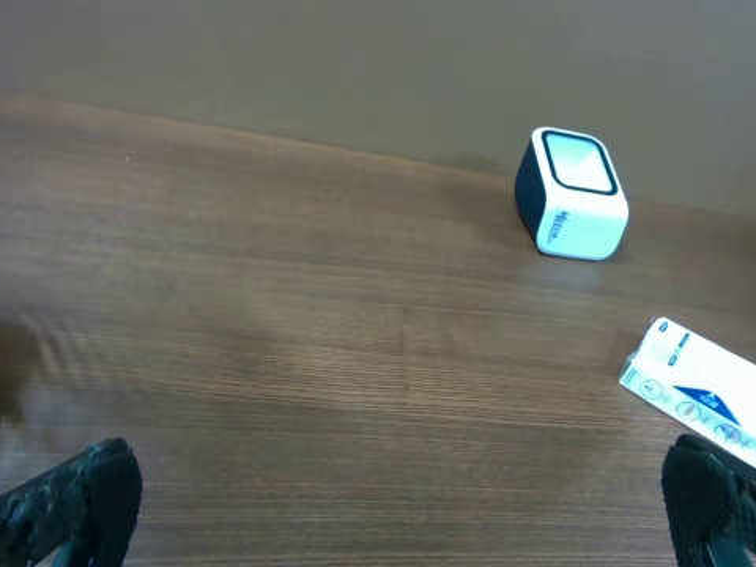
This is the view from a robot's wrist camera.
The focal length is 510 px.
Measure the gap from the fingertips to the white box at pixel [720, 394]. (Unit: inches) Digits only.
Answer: 13.3
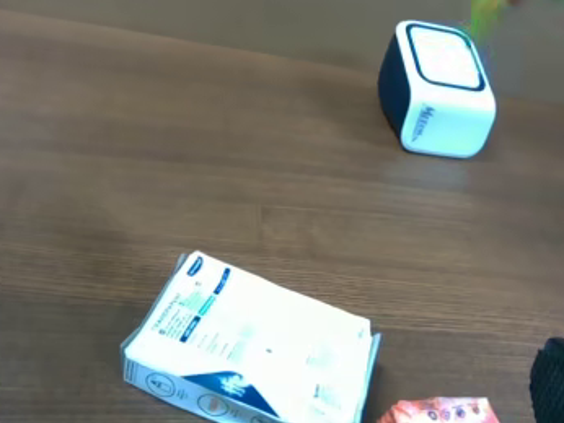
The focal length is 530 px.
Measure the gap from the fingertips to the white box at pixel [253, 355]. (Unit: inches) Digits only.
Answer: 6.6
